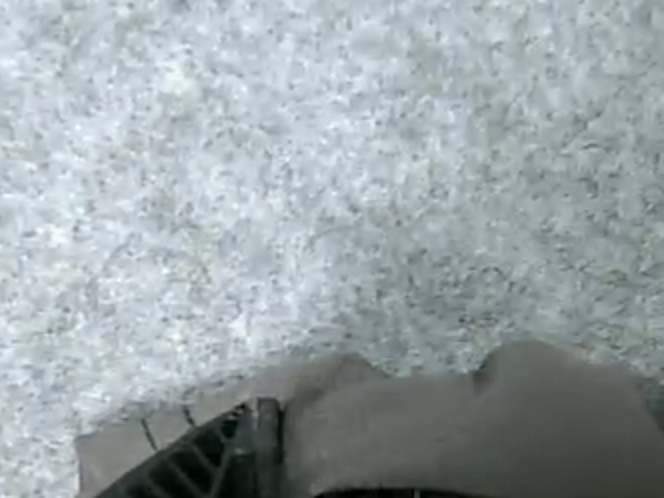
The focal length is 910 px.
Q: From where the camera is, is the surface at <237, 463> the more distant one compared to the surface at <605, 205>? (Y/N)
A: N
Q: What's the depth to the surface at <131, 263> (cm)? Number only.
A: 14.6
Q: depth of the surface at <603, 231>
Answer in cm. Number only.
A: 14.1
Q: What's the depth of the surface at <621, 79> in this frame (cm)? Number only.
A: 13.8
